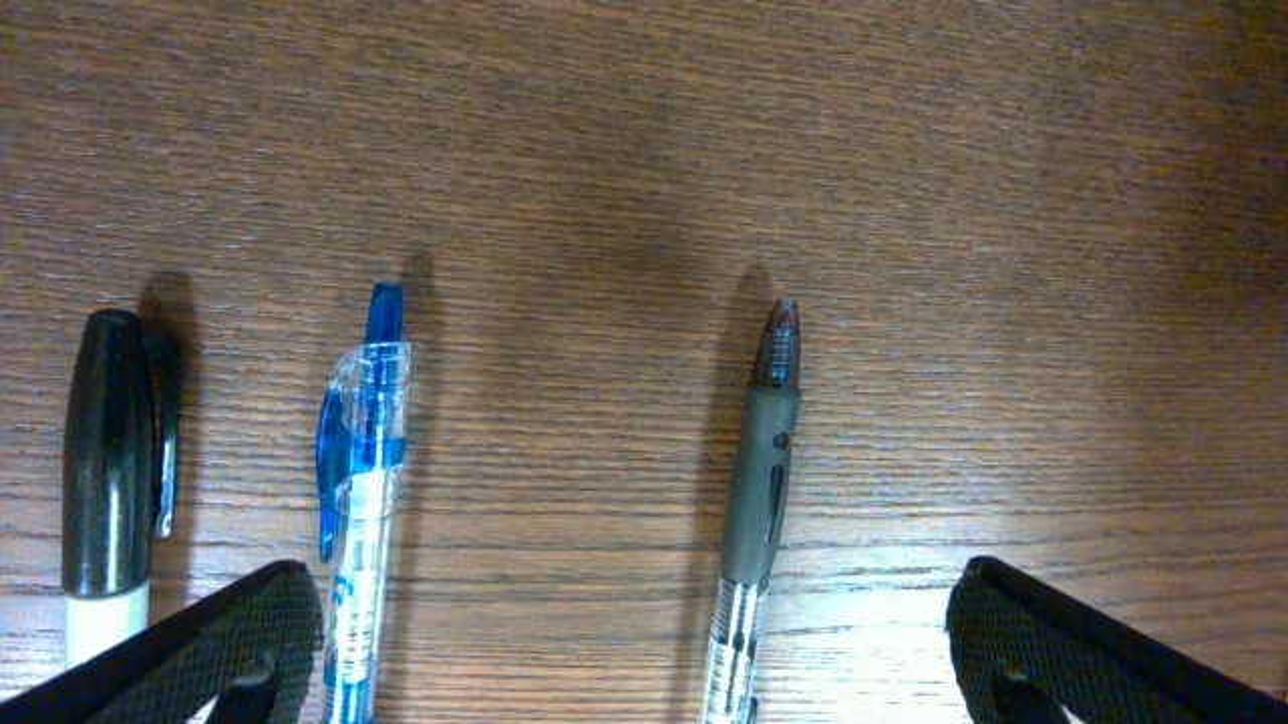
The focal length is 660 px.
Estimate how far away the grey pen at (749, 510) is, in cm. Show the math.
Actual size ≈ 1.1 cm
Opposite edges: (728, 508), (782, 515)
Apparent size = √((782 - 728)² + (515 - 508)²) = 54 px
Depth = focal length · actual size / apparent size = 660 · 1.1 / 54 = 13.4 cm
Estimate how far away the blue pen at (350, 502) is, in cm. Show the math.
Actual size ≈ 1.4 cm
Opposite edges: (320, 500), (394, 506)
Apparent size = √((394 - 320)² + (506 - 500)²) = 74 px
Depth = focal length · actual size / apparent size = 660 · 1.4 / 74 = 12.5 cm
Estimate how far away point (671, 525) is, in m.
0.137
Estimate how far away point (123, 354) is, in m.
0.110
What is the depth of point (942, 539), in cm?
14.5
